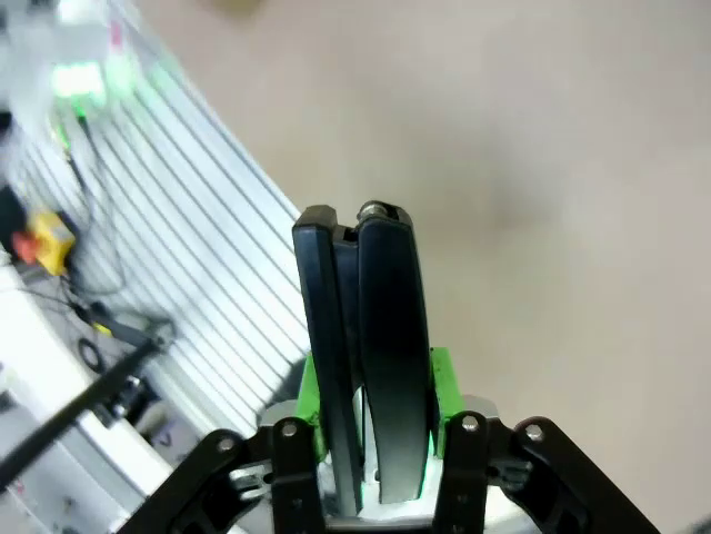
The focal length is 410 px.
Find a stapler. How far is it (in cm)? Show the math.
Pixel: (378, 323)
Opposite edges: (313, 363), (428, 345)
Size in the image = √((428 − 313)² + (363 − 345)²) = 116 px
Real size ≈ 3.4 cm
Distance = focal length × real size / size in the image = 410 × 3.4 / 116 = 12.0 cm
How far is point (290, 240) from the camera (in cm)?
47.2
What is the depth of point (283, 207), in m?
0.460
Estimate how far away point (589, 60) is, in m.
0.210
